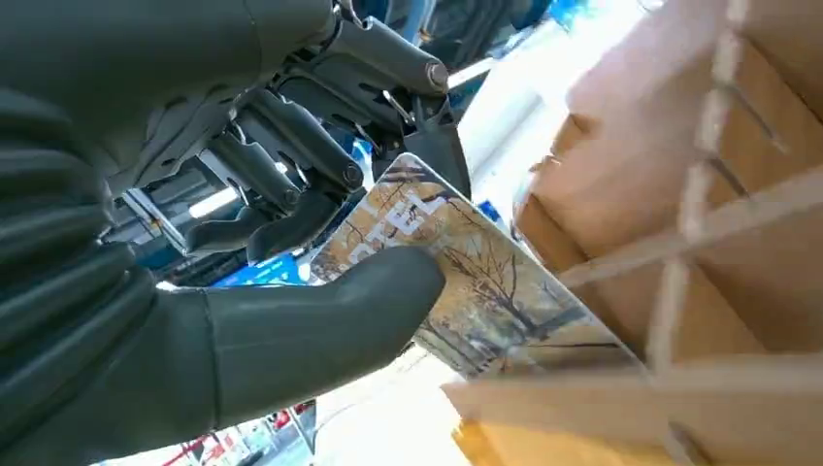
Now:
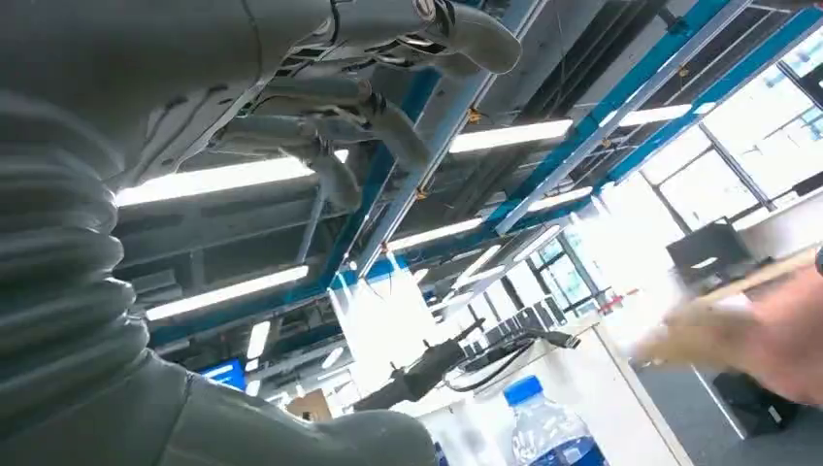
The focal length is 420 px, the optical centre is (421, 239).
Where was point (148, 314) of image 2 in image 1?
[191, 212]
